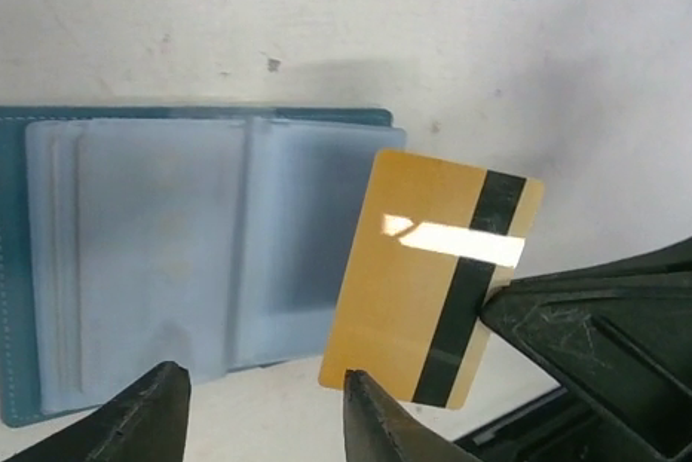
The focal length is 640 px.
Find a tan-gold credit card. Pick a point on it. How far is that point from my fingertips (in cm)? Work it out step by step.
Where the fingertips would meet: pixel (262, 382), depth ≈ 14.9 cm
Tan-gold credit card: pixel (447, 211), depth ≈ 20.1 cm
Ahead = object depth - fingertip depth = 20.1 - 14.9 = 5.2 cm
Right of the fingertips ≈ 5.6 cm
Down from the fingertips ≈ -4.8 cm
Total distance = sqrt(ahead^2 + right^2 + down^2) = sqrt(5.2^2 + 5.6^2 + (-4.8)^2) = 9.0 cm
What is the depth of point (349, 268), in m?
0.211
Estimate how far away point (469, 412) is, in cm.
39.9
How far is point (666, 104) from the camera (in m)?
0.405
